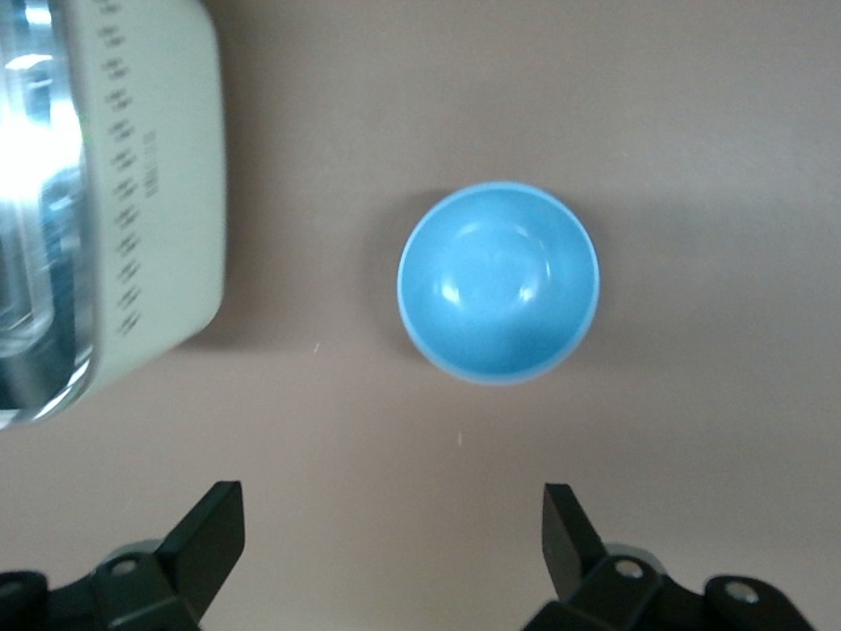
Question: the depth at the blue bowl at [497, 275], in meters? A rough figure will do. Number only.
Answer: 0.37

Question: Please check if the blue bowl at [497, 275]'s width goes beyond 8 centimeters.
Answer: Yes.

